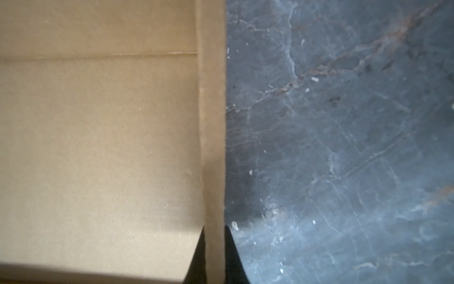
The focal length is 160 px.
how far ahead along the gripper direction is the brown cardboard box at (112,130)
No need to be exact. Write numbers in words.
Four centimetres
is it lined up with the brown cardboard box within 5 centimetres or not
Answer yes or no.
No
